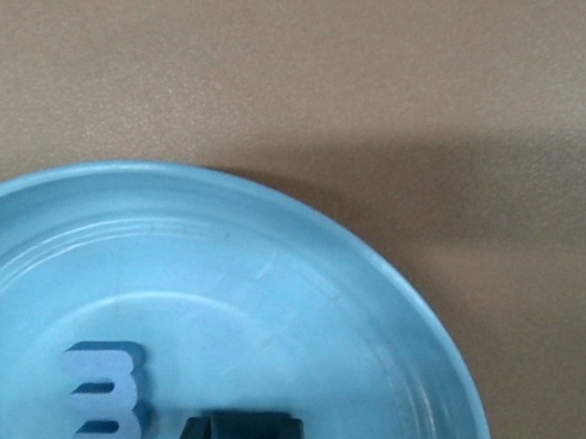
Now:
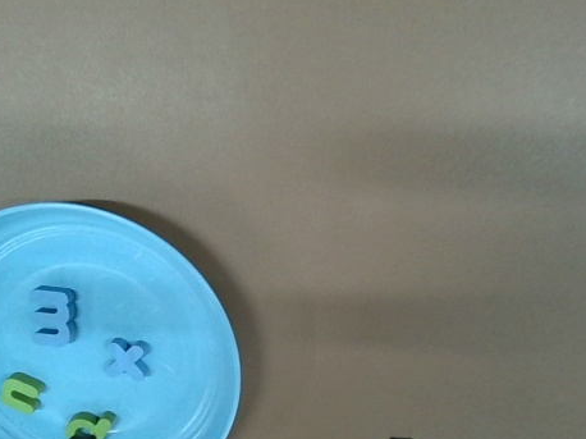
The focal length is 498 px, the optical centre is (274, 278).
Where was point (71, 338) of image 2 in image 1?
[143, 436]
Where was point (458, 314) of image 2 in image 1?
out of view
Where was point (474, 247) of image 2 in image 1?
out of view
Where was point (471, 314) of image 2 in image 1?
out of view
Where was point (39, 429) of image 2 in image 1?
out of view
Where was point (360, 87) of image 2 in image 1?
out of view
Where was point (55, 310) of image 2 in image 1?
[110, 386]
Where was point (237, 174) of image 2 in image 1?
[460, 93]
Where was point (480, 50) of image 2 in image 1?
out of view
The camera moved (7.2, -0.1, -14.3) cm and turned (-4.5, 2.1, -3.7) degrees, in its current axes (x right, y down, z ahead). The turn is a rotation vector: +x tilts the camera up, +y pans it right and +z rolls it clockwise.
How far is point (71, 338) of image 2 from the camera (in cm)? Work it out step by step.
Match in image 1: (143, 436)
Lens distortion: small
Corrected for the turn = (143, 436) rotated by (4.5, -2.1, 3.7) degrees = (118, 386)
Shift in y = 386 - 338 = 48 px
Pixels from centre = 386 - 278 = 108 px
Depth = (focal length × move down - pixels from centre × move ahead) / shift = (498 × (-0.1) - 108 × (-14.3)) / 48 = (-49.8 - (-1544.4)) / 48 = 1494.6 / 48 = 31.1 cm
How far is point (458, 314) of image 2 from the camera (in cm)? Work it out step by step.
Match in image 1: out of view, so can't triangulate
Depth by eye ≈ 29.9 cm
